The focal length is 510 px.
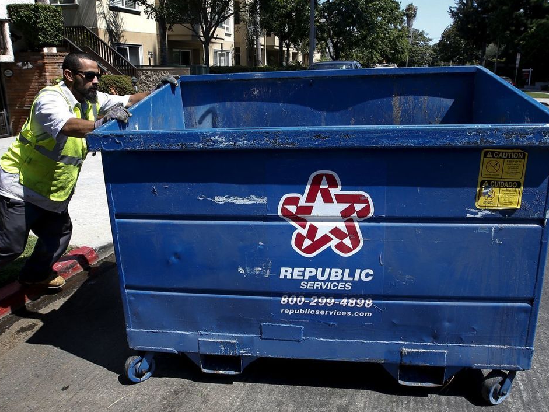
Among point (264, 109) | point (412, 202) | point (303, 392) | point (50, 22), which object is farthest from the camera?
point (50, 22)

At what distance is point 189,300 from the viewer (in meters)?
2.75

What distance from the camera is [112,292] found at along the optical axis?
13.8ft

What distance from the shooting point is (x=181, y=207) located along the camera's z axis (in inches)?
101

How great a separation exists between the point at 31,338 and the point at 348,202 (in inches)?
99.0

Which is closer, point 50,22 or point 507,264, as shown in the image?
point 507,264

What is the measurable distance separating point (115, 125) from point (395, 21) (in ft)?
115

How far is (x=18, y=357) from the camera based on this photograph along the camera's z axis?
3245mm

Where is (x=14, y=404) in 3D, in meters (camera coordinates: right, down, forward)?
(-1.48, 1.13, 2.77)

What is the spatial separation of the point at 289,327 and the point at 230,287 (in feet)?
1.25

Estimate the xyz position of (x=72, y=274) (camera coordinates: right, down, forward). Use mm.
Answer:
(-1834, 624, 4448)

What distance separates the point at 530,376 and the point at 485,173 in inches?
59.6

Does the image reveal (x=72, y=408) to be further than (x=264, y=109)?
No

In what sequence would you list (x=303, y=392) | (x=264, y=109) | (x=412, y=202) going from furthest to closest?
(x=264, y=109) → (x=303, y=392) → (x=412, y=202)

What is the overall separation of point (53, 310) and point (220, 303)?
74.7 inches

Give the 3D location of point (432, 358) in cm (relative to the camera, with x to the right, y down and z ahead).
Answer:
(80, 78, 273)

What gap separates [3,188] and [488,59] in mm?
58723

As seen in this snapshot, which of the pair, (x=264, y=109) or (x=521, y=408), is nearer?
(x=521, y=408)

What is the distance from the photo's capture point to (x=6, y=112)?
12.6 meters

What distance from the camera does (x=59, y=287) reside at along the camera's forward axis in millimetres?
4102

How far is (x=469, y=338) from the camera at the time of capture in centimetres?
271

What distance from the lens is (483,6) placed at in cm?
5094

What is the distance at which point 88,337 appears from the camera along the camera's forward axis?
3.52 metres
